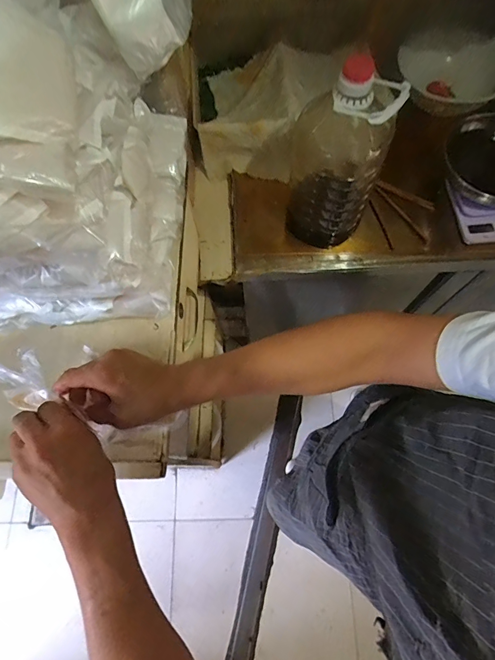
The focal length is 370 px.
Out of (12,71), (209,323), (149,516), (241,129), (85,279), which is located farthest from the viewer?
(149,516)

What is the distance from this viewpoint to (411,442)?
0.386m

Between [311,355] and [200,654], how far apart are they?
134.2 cm

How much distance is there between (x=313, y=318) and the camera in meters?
1.436

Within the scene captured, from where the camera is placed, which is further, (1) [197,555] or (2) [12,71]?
(1) [197,555]

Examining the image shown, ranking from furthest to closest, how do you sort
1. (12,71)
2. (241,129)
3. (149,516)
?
(149,516) → (241,129) → (12,71)

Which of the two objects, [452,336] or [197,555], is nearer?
[452,336]

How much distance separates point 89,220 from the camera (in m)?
0.373

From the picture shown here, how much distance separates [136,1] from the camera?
15.51 inches

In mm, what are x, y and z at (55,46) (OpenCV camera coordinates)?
(-176, -258, 339)

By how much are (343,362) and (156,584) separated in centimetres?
132.4

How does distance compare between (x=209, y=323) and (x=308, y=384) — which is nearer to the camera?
(x=308, y=384)

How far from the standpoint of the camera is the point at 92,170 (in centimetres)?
38.9

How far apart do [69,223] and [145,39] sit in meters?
0.237

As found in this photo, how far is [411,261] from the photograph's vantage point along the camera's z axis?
778mm

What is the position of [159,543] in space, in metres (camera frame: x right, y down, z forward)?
(-0.317, 0.770, 1.339)

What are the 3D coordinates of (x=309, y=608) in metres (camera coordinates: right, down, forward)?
(0.211, 0.945, 1.261)

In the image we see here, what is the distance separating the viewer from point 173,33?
433mm

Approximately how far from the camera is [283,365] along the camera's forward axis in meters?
0.374

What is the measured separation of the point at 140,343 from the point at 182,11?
41.8 centimetres

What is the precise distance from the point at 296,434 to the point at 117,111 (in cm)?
118.9

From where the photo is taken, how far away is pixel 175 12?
17.22 inches

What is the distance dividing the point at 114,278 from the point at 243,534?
3.979 ft
